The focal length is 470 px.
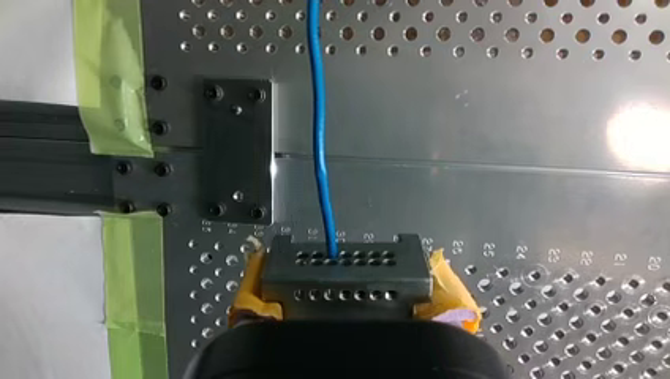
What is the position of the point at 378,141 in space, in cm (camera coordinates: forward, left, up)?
(31.3, -2.7, 4.1)

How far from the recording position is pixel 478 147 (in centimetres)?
30.3

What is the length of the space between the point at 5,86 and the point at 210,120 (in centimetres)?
16.0

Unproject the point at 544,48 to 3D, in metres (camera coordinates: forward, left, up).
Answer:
(0.285, -0.123, 0.092)

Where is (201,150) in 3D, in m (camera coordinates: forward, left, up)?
(0.339, 0.096, 0.037)

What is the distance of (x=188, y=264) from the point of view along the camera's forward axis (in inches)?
14.04

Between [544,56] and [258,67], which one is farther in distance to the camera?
[258,67]

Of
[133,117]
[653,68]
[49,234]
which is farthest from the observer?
[49,234]

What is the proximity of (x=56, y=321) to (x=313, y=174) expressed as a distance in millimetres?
250

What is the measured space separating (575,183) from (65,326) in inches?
15.60

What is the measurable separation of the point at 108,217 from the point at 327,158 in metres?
0.17

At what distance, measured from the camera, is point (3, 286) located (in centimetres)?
39.1

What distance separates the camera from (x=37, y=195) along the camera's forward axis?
1.209 feet

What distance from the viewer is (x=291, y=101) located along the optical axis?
31.8 centimetres

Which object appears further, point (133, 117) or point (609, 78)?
point (133, 117)

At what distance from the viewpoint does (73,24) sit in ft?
1.08

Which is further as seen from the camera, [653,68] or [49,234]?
[49,234]

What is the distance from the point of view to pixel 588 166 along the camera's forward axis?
0.966 feet

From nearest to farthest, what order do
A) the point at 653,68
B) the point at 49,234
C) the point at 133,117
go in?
1. the point at 653,68
2. the point at 133,117
3. the point at 49,234

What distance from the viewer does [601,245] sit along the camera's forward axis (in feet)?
0.99

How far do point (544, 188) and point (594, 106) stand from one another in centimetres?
5.6

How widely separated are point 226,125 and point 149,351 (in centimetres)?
19.3

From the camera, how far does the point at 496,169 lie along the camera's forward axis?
30.4 cm
